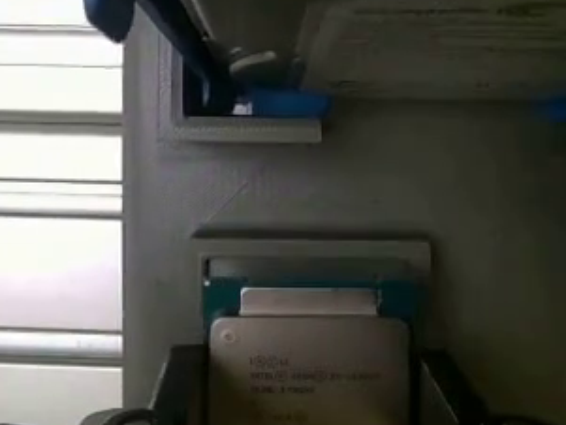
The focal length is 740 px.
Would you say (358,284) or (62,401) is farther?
(62,401)

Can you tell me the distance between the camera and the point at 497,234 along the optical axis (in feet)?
0.614

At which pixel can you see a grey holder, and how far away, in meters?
(414, 254), 0.178 meters

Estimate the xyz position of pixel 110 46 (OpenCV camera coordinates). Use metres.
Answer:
(-0.045, -0.043, 0.188)

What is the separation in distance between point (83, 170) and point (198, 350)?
6.9cm

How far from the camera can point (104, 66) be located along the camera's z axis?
18.8 cm

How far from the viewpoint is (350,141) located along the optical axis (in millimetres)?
184

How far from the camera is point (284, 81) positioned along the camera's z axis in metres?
0.142

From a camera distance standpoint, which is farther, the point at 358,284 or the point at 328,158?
the point at 328,158

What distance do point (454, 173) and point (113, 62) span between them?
91mm

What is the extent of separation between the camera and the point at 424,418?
0.142m

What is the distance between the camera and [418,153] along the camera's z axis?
18.5cm

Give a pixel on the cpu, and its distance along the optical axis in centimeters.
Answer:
(309, 403), 14.7 centimeters

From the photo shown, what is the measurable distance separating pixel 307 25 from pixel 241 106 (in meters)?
0.095

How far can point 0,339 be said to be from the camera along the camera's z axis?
19.8cm

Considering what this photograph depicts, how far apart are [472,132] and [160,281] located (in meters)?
0.086

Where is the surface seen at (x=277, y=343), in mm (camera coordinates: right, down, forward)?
(-1, 25, 147)

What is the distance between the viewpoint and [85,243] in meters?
0.193
